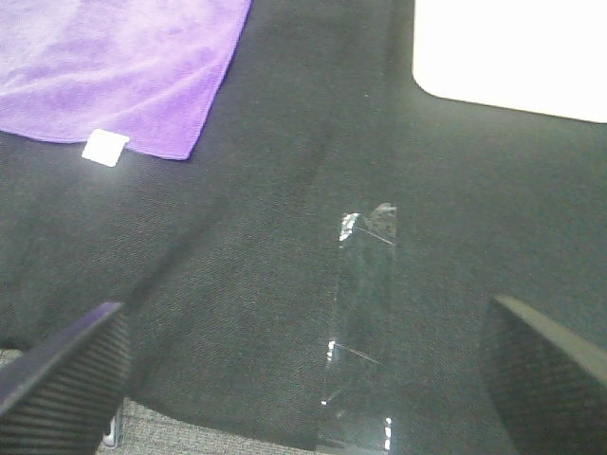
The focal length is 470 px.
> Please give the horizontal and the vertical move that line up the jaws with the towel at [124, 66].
left 6 inches, up 1 inch
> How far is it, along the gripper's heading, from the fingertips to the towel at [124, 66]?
15 inches
